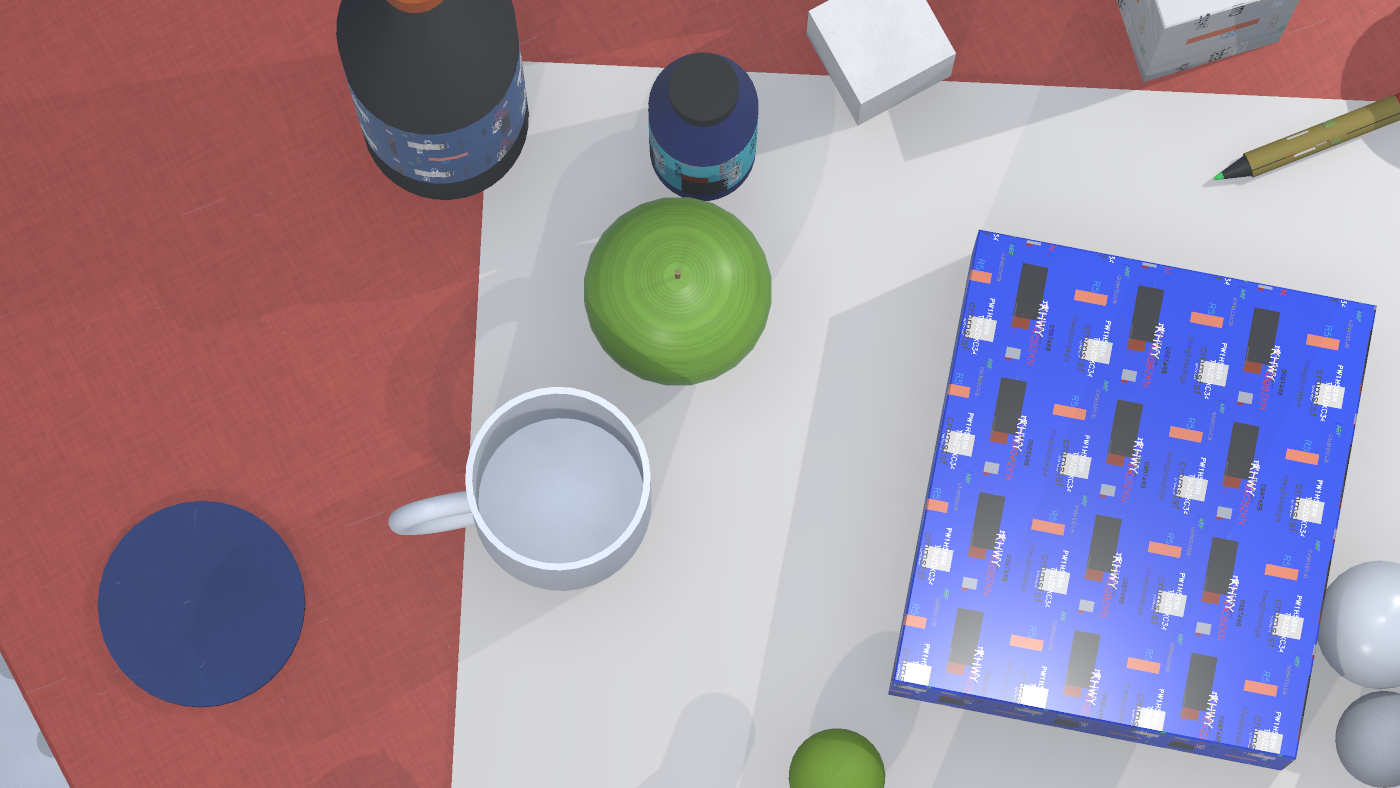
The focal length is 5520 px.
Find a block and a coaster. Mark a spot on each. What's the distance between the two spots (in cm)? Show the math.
Block: at (879, 51), depth ≈ 246.2 cm
Coaster: at (201, 604), depth ≈ 247.1 cm
Offset in the image plane ≈ 39.1 cm
Depth offset = 247.1 - 246.2 = 0.9 cm
Distance = sqrt(offset in the image plane^2 + depth offset^2) = sqrt(39.1^2 + 0.9^2) = 39.1 cm
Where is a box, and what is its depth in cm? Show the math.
Position in the image: (1133, 501)
Opposite edges: (1090, 733), (1178, 268)
Size in the image = sqrt((1178 - 1090)^2 + (733 - 268)^2) = 473 px
Real size ≈ 20.8 cm
Distance = focal length * real size / size in the image = 5520 * 20.8 / 473 = 242.7 cm
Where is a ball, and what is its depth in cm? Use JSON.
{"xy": [1371, 739], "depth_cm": 242.4}
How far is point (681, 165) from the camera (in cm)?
242.7
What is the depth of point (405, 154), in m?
2.407
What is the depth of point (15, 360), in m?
2.492
